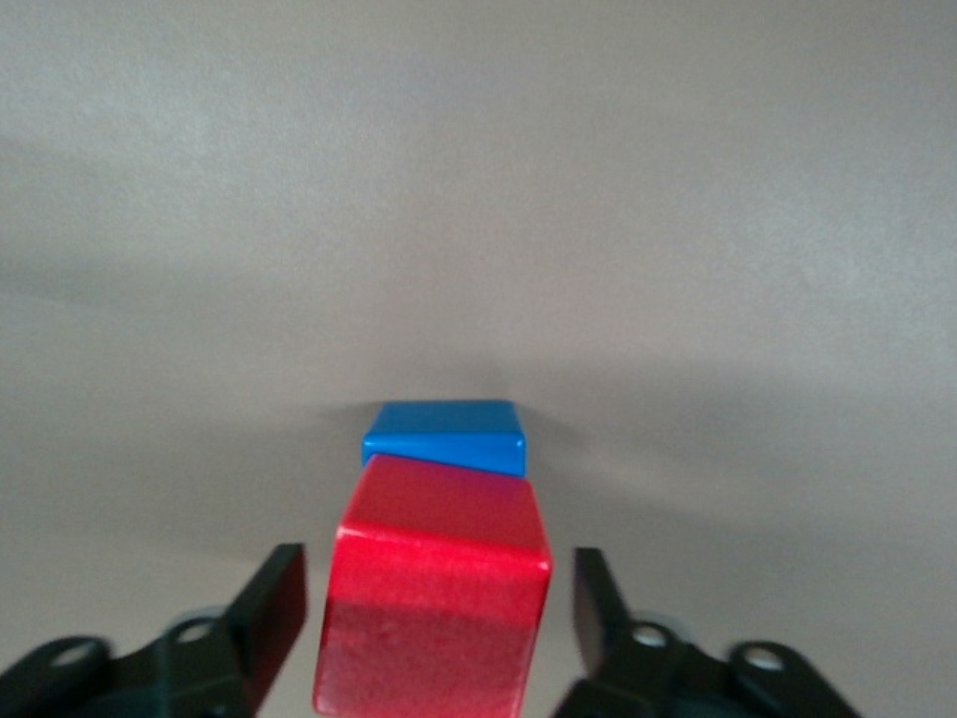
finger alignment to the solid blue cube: Right 0 millimeters, then up 36 millimeters.
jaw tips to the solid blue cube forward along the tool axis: 15 millimeters.
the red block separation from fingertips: 37 millimeters.
